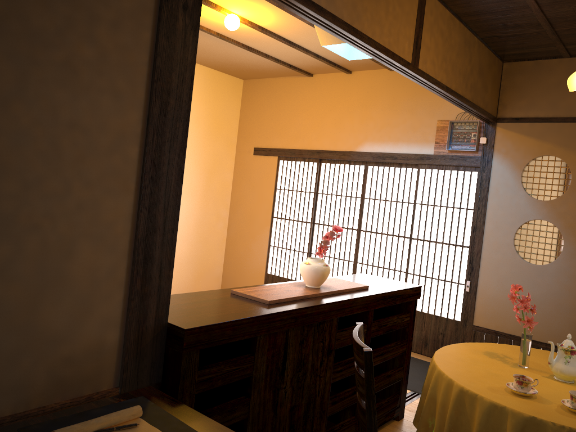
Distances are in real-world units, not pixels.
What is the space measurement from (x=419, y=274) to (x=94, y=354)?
414cm

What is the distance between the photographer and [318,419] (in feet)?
8.94

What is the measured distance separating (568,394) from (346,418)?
1.27 metres

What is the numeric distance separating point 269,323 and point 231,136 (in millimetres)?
5011

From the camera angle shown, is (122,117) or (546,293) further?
(546,293)

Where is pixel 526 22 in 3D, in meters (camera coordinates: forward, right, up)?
(3.86, 1.85, 1.39)

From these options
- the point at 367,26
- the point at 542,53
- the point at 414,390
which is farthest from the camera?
the point at 542,53

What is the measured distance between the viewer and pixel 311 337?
8.54 feet

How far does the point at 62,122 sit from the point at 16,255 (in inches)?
17.0

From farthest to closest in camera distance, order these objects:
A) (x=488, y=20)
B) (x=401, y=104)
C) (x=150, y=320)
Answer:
(x=401, y=104)
(x=488, y=20)
(x=150, y=320)

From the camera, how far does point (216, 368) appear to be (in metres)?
2.08

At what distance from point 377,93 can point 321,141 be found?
907 millimetres

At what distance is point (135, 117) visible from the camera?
1778mm

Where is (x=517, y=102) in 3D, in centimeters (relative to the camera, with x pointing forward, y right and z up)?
(478, 220, 95)

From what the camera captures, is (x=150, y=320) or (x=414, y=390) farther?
(x=414, y=390)

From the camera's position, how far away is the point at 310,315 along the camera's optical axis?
2537mm

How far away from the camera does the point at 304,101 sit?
252 inches

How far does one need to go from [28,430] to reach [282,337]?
3.99 ft

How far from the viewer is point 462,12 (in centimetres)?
380

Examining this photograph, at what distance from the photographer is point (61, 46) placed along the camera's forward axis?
1.55 m

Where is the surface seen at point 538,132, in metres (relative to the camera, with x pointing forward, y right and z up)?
(4.65, 2.34, 0.64)

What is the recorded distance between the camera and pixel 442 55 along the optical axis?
3.76 m
